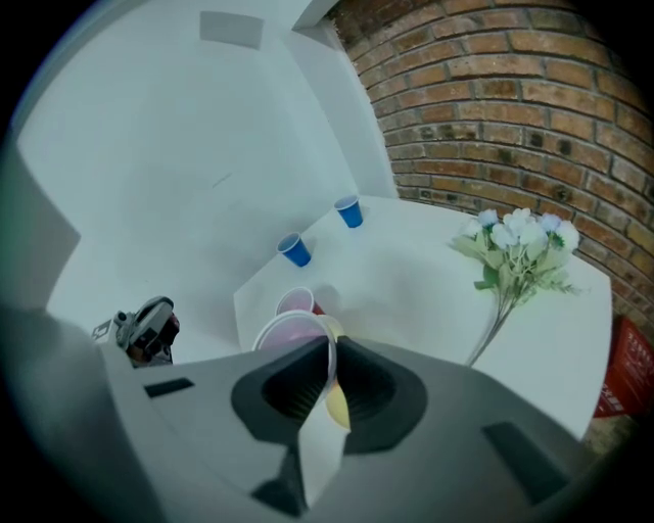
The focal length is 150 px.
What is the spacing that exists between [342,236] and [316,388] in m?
0.383

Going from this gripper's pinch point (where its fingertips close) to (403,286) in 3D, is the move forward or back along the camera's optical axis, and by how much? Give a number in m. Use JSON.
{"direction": "forward", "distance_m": 0.152}

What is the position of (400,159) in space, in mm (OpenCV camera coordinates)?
(262, -400, 523)

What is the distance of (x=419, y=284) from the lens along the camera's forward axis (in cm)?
24.7

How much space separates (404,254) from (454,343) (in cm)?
18.7

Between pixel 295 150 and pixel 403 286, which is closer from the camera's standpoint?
pixel 403 286

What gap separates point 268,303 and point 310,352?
345mm

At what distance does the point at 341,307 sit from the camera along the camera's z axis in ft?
0.935

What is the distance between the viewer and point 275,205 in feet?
1.823

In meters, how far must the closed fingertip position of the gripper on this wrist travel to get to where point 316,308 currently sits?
0.129

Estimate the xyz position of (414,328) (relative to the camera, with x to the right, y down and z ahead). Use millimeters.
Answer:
(120, 102, 205)

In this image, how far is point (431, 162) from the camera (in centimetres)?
43.4

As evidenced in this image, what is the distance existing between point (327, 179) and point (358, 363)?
0.684m

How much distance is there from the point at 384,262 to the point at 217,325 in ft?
2.512

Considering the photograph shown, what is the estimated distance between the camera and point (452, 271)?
23.1 cm

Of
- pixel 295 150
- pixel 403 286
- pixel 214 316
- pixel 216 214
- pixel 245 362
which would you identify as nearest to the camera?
pixel 245 362

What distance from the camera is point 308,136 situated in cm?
50.5

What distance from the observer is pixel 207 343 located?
1.914ft

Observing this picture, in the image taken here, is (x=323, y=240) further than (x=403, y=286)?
Yes

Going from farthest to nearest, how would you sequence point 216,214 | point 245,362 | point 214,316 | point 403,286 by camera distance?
point 214,316, point 216,214, point 403,286, point 245,362

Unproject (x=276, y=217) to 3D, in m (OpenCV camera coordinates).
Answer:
(-0.228, -0.171, 0.575)

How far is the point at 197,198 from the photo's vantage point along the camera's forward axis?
0.399 meters

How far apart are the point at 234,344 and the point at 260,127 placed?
986mm

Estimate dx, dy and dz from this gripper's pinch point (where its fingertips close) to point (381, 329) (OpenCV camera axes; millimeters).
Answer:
(82, 57, 120)

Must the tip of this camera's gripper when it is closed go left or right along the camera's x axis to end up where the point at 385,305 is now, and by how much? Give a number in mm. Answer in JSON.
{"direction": "right", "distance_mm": 95}

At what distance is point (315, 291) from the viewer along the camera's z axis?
13.45 inches

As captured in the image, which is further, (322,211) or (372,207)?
(322,211)
